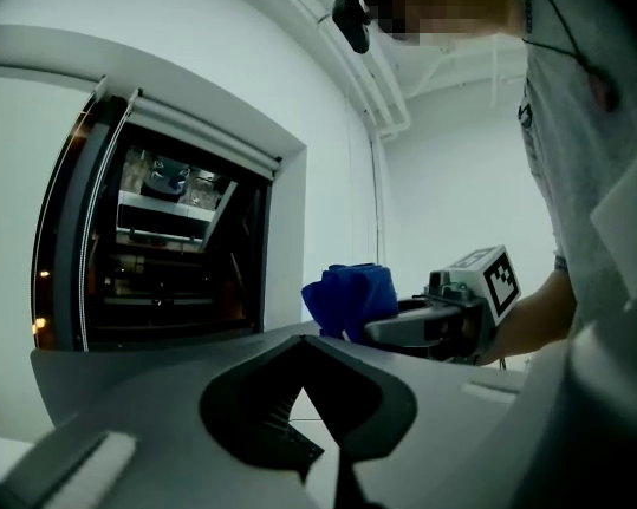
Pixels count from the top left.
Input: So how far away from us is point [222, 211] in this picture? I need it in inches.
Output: Roughly 43.3 inches.
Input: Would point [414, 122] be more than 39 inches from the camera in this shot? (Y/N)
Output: Y
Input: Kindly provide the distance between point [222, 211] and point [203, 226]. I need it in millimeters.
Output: I get 512 millimeters.
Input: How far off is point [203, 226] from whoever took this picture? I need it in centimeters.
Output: Roughly 142.9 centimeters from the viewpoint.
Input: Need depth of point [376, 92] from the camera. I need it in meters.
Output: It's about 1.211 meters away.
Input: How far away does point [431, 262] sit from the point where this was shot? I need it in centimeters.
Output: Roughly 151.6 centimeters from the viewpoint.
